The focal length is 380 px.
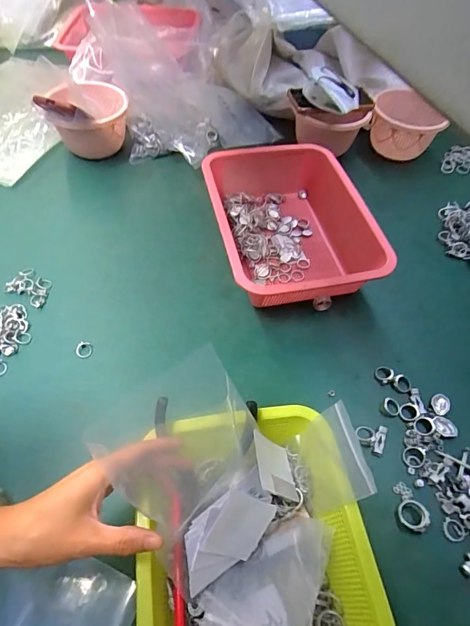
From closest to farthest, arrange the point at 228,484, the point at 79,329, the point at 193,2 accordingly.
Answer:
the point at 228,484, the point at 79,329, the point at 193,2

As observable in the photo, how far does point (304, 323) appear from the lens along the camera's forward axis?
55.3 cm

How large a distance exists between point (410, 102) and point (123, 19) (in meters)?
0.604

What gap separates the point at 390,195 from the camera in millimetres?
721

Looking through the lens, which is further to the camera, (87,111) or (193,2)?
(193,2)

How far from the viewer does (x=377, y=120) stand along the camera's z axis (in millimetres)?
707

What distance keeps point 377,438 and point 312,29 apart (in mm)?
690

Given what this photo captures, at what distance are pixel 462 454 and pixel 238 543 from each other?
0.284m

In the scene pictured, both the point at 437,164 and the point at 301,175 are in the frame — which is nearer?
the point at 301,175

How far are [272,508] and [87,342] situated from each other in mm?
312

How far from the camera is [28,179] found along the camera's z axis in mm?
699

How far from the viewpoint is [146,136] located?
0.732 meters

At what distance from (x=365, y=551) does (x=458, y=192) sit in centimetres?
64.7

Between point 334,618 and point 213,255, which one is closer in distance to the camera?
point 334,618

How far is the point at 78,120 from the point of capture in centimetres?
63.2

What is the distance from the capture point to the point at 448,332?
54.7cm

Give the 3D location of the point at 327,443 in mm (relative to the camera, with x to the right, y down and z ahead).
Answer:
(89, 126, 371)

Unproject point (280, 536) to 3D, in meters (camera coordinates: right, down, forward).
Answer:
(0.044, 0.219, 0.376)

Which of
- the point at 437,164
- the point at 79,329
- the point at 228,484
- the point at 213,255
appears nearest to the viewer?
the point at 228,484

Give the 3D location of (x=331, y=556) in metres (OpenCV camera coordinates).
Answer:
(0.090, 0.228, 0.358)

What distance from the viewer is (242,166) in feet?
2.164

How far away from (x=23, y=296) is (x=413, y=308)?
22.17 inches

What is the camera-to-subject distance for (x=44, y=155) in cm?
72.5
